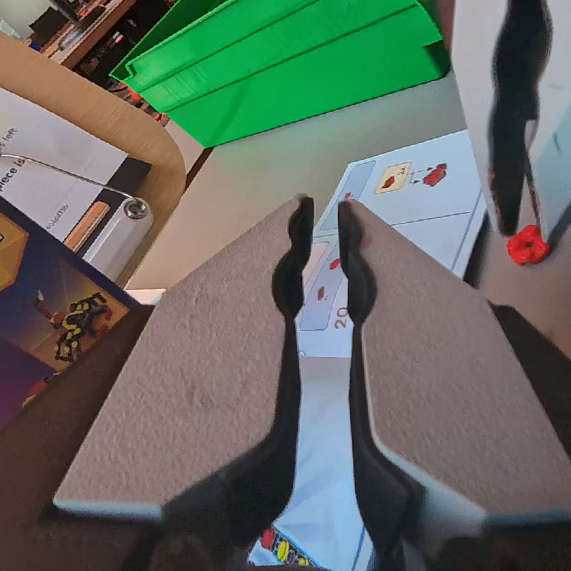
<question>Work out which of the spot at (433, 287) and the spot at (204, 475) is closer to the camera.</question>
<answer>the spot at (204, 475)</answer>
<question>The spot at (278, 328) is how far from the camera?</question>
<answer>9.1 centimeters</answer>
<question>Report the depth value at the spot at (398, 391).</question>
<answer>7.9 centimeters</answer>
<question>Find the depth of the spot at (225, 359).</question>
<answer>8.6 centimeters</answer>
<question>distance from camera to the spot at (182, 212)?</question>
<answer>45.5 centimeters</answer>
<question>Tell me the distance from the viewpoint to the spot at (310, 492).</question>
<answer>18.1 centimeters</answer>
